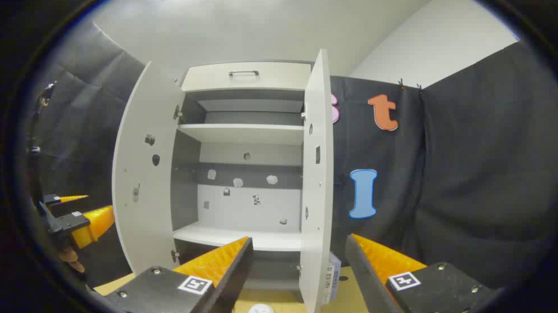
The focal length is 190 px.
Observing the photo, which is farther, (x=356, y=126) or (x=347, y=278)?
(x=356, y=126)

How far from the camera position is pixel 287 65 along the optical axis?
63.5cm

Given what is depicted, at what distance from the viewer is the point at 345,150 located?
38.23 inches

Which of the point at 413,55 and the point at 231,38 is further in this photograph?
the point at 231,38

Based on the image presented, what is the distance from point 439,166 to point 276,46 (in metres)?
2.27

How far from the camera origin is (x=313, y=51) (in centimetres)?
201.5

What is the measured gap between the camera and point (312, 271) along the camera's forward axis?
33.1cm

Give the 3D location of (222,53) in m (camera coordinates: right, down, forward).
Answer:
(-0.791, -1.556, 1.972)

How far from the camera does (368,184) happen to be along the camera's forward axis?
91.9 cm

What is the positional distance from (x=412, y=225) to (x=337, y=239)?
535 millimetres

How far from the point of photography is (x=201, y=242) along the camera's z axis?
0.52 m

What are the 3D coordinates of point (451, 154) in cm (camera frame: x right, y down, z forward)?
(98.3, -2.7, 68.8)

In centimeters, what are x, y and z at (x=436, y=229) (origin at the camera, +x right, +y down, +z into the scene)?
(89.2, 47.6, 65.1)

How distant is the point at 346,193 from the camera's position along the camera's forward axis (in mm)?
926

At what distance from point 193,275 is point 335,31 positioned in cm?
243.3

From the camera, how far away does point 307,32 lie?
1.66 metres

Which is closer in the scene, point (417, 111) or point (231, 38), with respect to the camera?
point (417, 111)

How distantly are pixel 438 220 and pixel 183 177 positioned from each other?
4.369 feet

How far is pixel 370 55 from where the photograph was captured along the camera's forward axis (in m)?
1.88

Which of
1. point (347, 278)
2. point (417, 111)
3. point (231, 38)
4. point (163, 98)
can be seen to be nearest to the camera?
point (163, 98)

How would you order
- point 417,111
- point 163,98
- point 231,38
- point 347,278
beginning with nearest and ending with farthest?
point 163,98 < point 347,278 < point 417,111 < point 231,38

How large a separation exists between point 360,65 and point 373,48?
414 millimetres

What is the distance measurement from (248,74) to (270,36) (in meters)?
1.70
